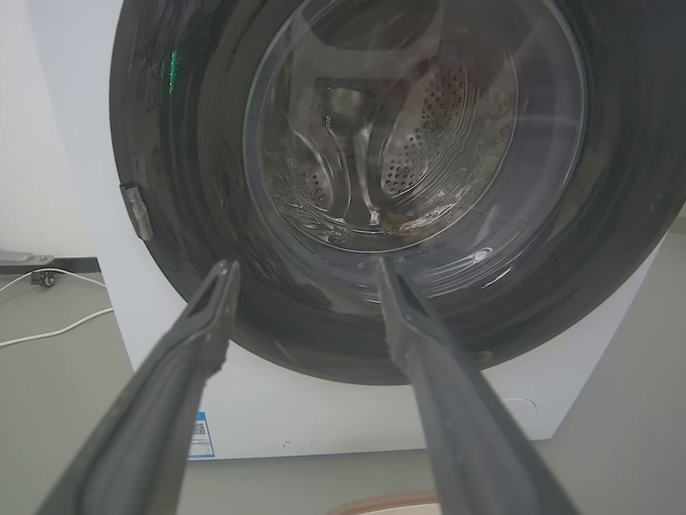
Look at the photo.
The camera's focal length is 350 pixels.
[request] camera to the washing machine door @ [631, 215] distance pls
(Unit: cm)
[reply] 33.1 centimeters
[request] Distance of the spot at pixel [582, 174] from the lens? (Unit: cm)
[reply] 32.7 centimeters
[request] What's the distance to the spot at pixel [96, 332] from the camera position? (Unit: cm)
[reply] 77.3 centimeters
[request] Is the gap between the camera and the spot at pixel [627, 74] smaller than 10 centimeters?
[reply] No
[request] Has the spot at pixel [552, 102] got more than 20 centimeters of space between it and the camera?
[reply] Yes
